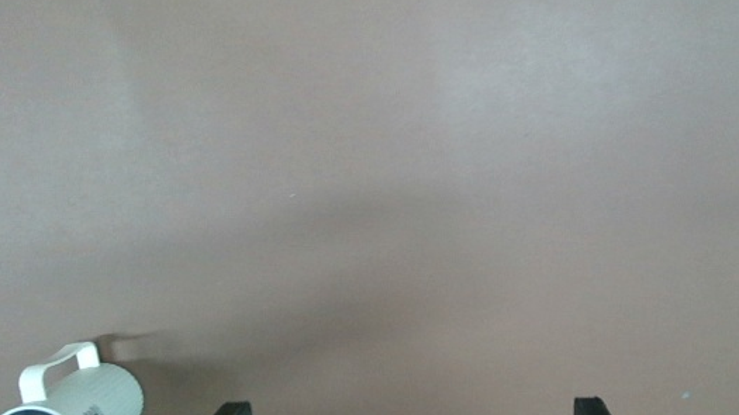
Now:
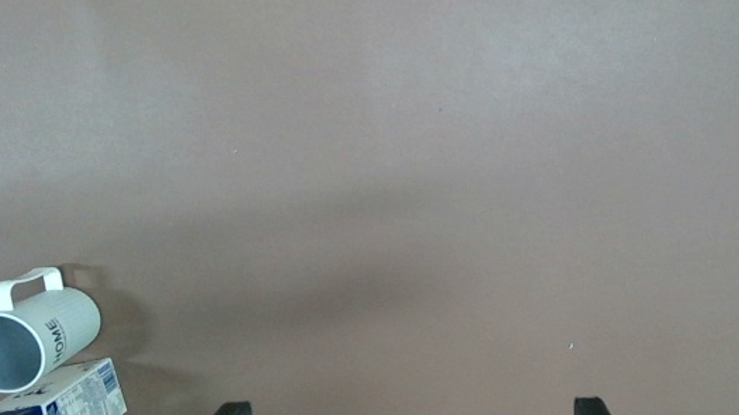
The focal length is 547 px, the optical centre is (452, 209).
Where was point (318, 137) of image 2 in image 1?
[388, 173]
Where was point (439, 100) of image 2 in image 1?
[526, 123]
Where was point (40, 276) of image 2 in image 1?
[73, 355]
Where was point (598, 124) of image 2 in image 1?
[706, 140]
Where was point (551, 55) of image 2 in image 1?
[650, 65]
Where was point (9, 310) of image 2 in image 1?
[40, 400]
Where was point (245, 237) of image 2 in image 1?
[307, 292]
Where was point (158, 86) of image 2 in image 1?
[201, 125]
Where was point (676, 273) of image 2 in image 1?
out of view
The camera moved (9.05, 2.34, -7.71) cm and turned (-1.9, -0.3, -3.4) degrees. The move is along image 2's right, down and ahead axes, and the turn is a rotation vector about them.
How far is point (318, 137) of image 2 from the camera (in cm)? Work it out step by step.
Match in image 1: (388, 173)
Lens distortion: small
Without the rotation = (388, 173) rotated by (1.9, 0.3, 3.4) degrees = (394, 151)
Shift in x = 394 - 318 = 76 px
Pixels from centre = 394 - 452 = -58 px
Depth = (focal length * move right - pixels from centre * move ahead) / shift = (547 * 9.05 - (-58) * (-7.71)) / 76 = (4950.35 - 447.18) / 76 = 4503.17 / 76 = 59.3 cm
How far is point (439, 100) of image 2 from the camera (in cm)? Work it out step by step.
Match in image 1: (526, 123)
Lens distortion: small
Without the rotation = (526, 123) rotated by (1.9, 0.3, 3.4) degrees = (535, 109)
Shift in x = 535 - 439 = 96 px
Pixels from centre = 535 - 452 = 83 px
Depth = (focal length * move right - pixels from centre * move ahead) / shift = (547 * 9.05 - 83 * (-7.71)) / 96 = (4950.35 - (-639.93)) / 96 = 5590.28 / 96 = 58.2 cm
